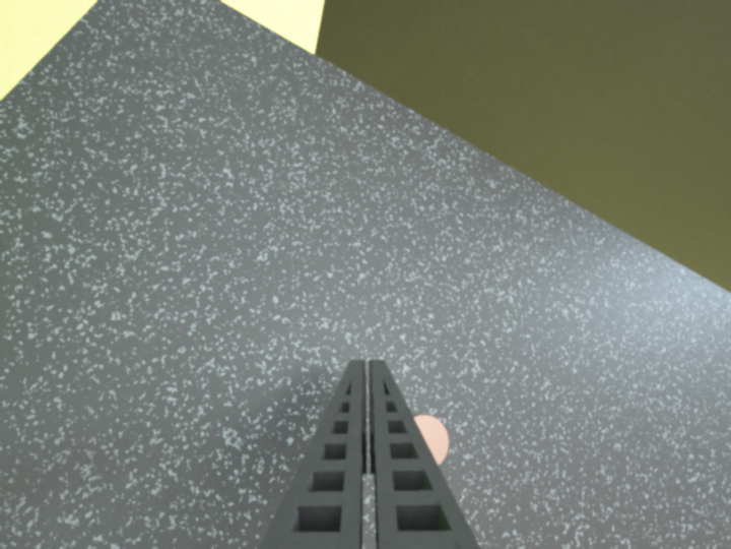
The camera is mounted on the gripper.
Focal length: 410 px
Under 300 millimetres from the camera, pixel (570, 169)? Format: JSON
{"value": false}
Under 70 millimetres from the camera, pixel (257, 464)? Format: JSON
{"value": false}
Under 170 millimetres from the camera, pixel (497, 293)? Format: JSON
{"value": false}
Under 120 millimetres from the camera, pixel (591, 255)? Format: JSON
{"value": false}
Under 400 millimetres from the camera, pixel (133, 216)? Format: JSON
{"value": true}
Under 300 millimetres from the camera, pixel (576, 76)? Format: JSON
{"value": false}
